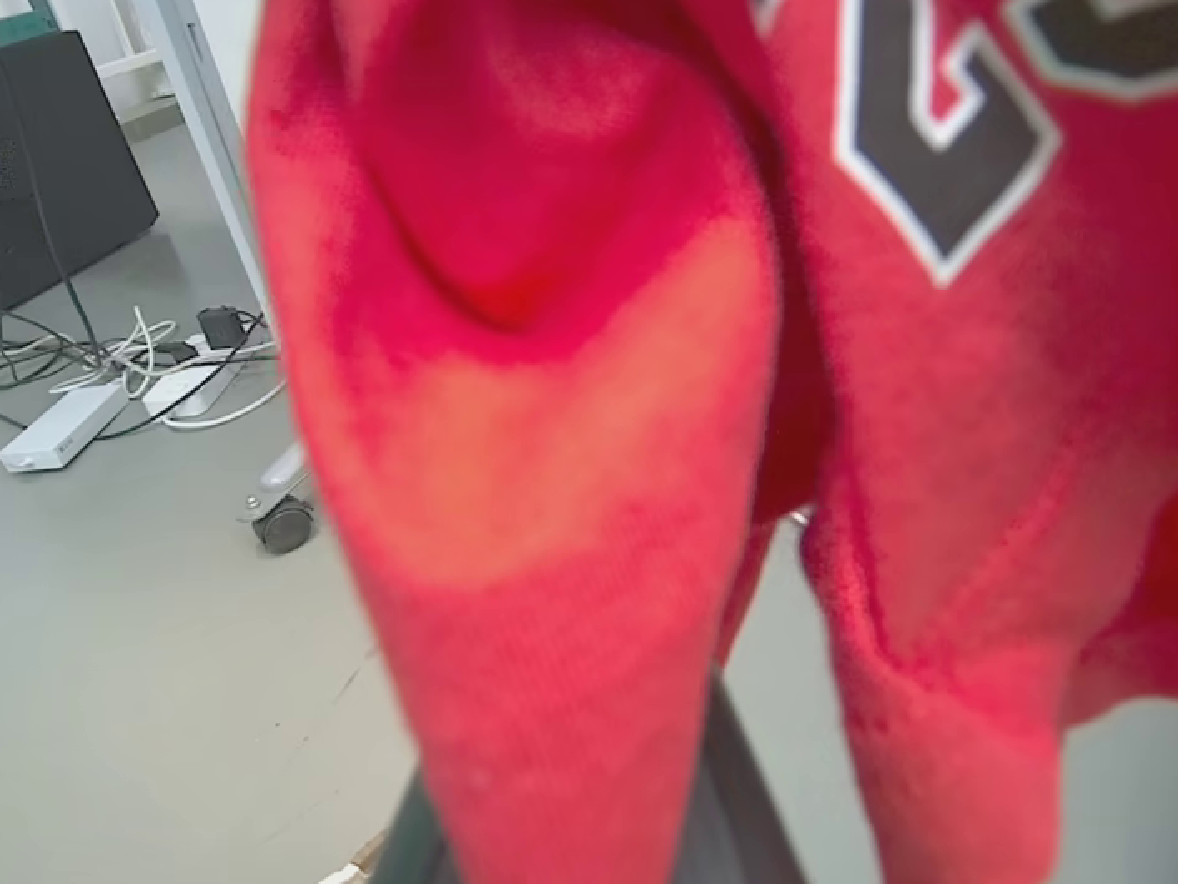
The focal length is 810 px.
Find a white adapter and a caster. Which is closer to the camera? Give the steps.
White adapter: at (49, 442), depth ≈ 115.8 cm
Caster: at (287, 525), depth ≈ 90.6 cm
Depths: 90.6 < 115.8
Closer to the camera: caster
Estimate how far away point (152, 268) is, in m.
1.777
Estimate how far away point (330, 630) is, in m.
0.806
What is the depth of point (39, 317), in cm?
161.1
